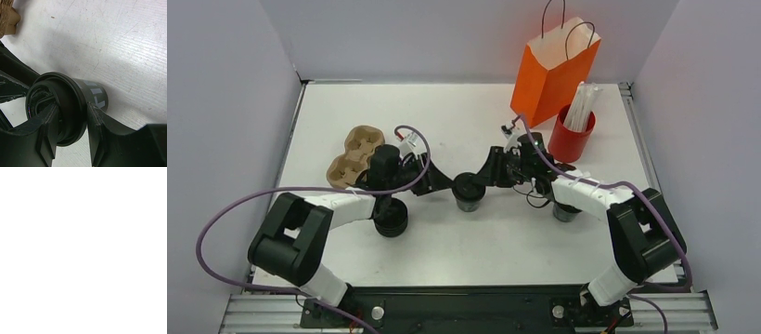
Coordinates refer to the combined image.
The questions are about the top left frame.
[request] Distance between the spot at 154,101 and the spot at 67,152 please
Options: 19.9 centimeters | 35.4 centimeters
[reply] 19.9 centimeters
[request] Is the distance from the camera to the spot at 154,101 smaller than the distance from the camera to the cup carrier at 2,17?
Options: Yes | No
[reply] Yes
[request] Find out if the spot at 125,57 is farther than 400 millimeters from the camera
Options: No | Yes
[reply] No
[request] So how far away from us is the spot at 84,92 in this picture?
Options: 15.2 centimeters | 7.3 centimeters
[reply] 15.2 centimeters
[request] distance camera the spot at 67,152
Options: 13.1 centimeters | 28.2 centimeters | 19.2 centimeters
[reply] 28.2 centimeters
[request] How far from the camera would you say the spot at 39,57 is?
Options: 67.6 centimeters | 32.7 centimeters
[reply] 32.7 centimeters
